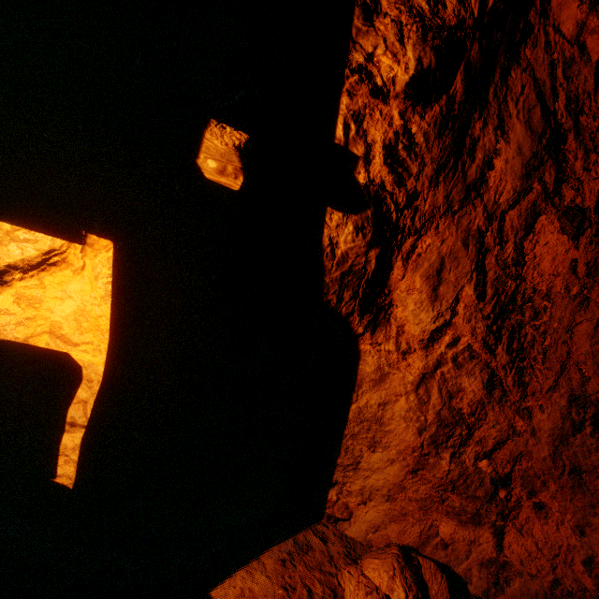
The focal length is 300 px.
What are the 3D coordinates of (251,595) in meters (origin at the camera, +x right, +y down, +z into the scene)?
(-0.21, 1.30, 1.32)

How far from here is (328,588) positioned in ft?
4.85

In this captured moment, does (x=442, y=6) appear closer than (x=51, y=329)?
Yes

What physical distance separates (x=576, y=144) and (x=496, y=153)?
502mm

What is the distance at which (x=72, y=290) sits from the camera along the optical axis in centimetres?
131

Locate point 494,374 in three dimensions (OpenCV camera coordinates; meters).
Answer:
(1.18, 0.46, 1.81)

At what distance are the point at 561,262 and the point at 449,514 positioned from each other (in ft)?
5.35

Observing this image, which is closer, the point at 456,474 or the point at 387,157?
the point at 387,157

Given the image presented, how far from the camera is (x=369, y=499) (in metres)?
1.83

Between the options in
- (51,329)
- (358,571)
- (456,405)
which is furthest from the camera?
(456,405)

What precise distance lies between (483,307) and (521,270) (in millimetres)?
306

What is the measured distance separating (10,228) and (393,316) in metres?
1.82

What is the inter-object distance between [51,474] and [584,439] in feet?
9.72

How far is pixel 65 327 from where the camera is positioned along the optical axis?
4.45 feet

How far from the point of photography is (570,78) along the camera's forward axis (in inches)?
62.2

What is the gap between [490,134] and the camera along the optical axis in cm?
153

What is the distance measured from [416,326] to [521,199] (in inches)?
35.7

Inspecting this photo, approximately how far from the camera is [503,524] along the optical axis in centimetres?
181

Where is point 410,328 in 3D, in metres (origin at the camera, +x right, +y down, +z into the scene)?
(0.64, 0.17, 1.73)

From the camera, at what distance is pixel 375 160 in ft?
4.13

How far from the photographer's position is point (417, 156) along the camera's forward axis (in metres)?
1.32

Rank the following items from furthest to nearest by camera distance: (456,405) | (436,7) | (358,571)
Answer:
(456,405) > (358,571) > (436,7)

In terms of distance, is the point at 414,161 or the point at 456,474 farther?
the point at 456,474
